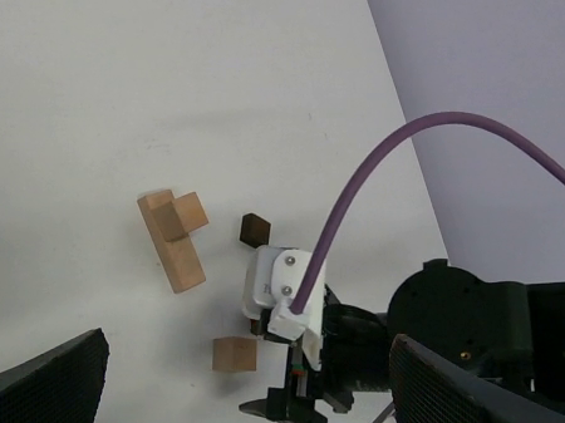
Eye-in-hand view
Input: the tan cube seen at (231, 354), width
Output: 4.1 centimetres
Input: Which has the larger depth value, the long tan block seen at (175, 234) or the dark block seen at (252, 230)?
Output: the dark block
